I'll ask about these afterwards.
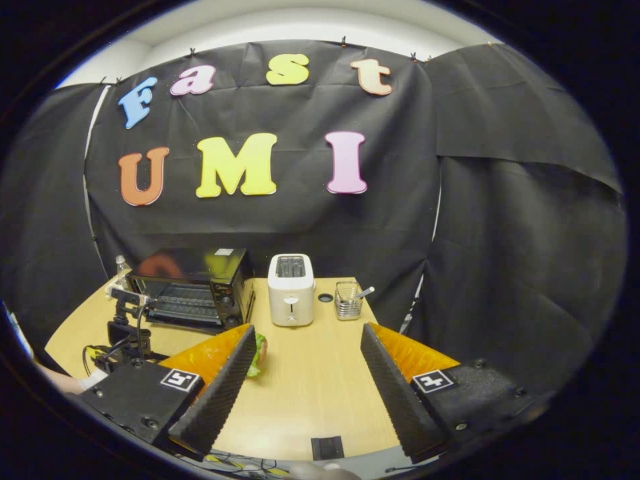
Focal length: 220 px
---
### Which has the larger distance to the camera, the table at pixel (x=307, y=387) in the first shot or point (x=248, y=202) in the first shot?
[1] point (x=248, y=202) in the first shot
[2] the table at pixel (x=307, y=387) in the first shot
1

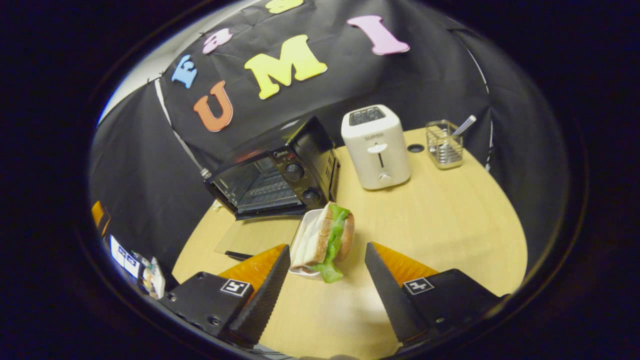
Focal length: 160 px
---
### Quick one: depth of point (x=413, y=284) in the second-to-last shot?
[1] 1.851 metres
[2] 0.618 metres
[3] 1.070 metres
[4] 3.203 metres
3

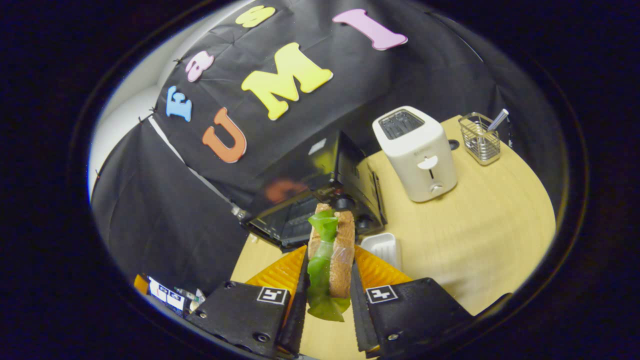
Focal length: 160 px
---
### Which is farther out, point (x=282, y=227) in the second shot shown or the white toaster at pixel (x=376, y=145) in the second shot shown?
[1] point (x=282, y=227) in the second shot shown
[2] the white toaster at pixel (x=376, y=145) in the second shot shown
1

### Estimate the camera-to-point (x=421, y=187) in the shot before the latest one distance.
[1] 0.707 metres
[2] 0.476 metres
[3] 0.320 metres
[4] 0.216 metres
3

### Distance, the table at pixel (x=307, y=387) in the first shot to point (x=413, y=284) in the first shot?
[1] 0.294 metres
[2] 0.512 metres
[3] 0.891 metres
3

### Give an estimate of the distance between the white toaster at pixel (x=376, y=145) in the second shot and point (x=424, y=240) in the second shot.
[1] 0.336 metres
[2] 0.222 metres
2

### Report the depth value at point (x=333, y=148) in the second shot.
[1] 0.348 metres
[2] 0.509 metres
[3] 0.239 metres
2

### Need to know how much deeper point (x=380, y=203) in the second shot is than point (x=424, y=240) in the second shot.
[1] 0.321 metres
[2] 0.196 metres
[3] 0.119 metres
3

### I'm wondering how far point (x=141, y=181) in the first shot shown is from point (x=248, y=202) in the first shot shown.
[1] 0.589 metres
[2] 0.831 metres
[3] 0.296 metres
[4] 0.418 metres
1

